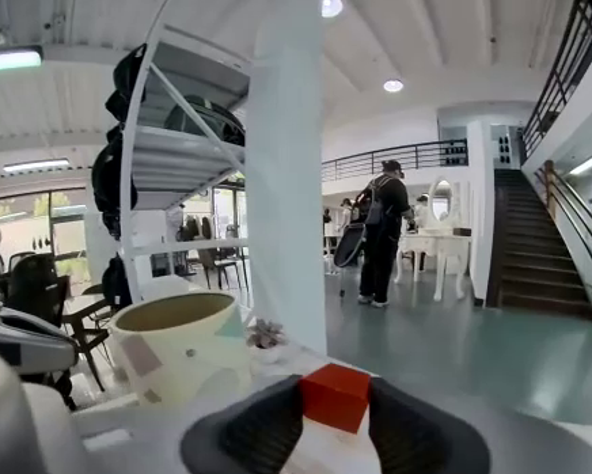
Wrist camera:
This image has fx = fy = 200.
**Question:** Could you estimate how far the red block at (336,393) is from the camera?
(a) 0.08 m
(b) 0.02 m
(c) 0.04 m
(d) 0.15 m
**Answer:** (a) 0.08 m

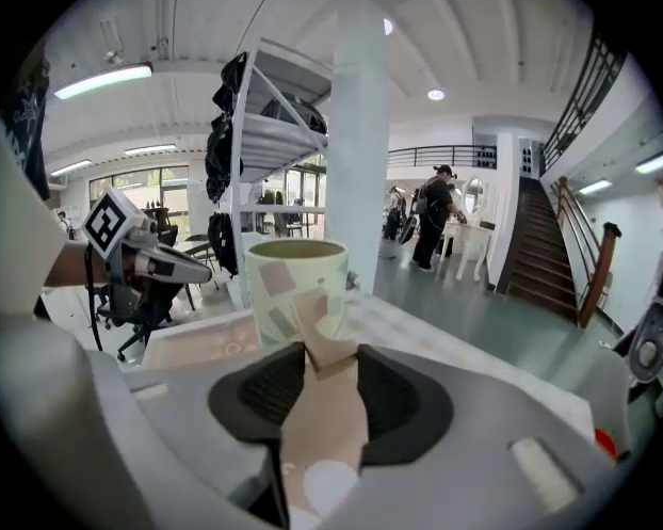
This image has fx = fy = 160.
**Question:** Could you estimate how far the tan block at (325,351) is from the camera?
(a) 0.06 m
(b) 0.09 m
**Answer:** (b) 0.09 m

